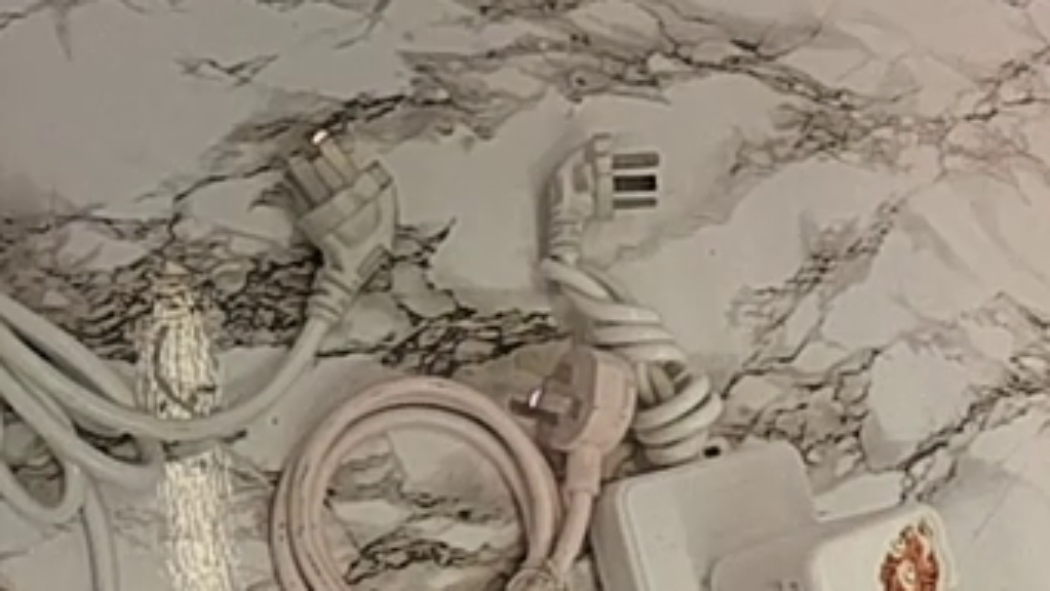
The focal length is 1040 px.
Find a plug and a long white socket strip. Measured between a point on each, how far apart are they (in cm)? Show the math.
Plug: pixel (343, 192), depth ≈ 33.3 cm
Long white socket strip: pixel (666, 524), depth ≈ 32.1 cm
Gap across the image ≈ 15.1 cm
Depth gap = 33.3 - 32.1 = 1.2 cm
Distance = √(gap across the image² + depth gap²) = √(15.1² + 1.2²) = 15.1 cm
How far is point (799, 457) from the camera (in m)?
0.351
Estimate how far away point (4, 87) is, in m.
0.336
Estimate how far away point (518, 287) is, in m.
0.376
